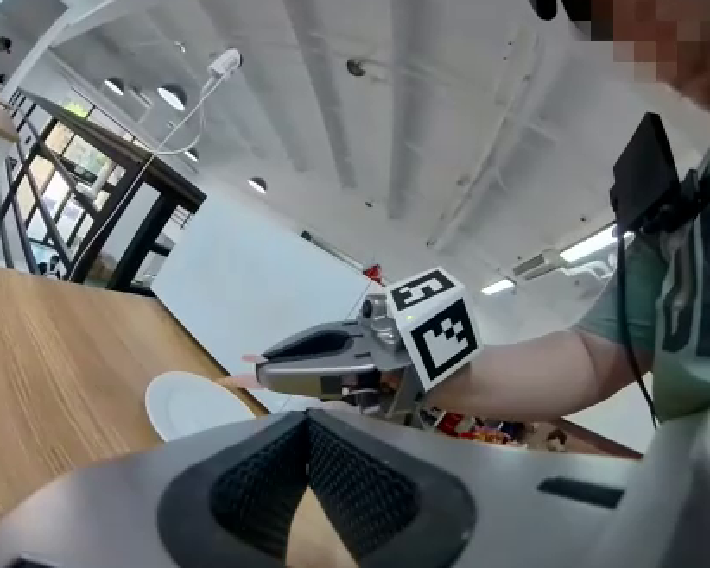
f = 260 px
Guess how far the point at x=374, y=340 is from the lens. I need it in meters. Looks like 0.242m.
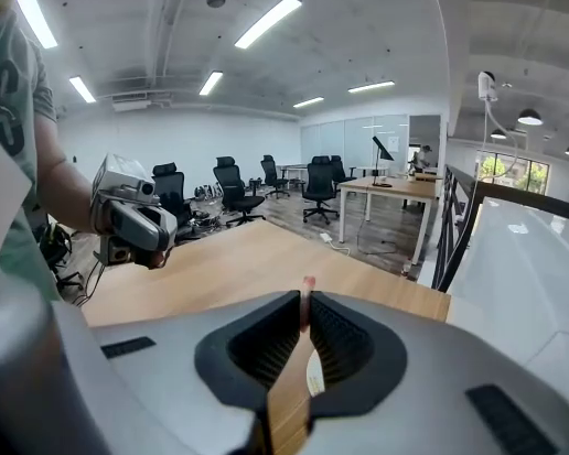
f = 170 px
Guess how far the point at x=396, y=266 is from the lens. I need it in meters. Looks like 1.486m.
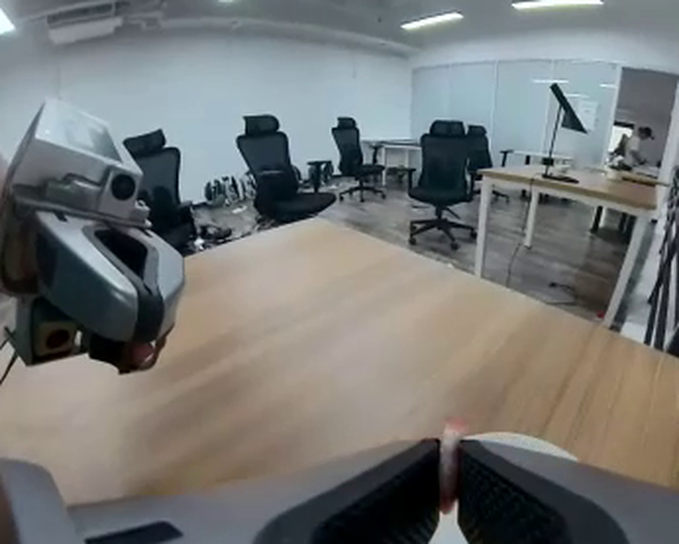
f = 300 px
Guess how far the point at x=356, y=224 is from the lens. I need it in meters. Looks like 3.366m.
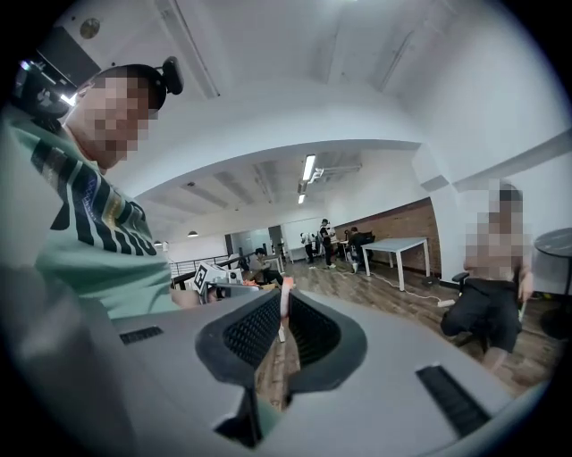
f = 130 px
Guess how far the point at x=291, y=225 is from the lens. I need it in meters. Looks like 5.526m.
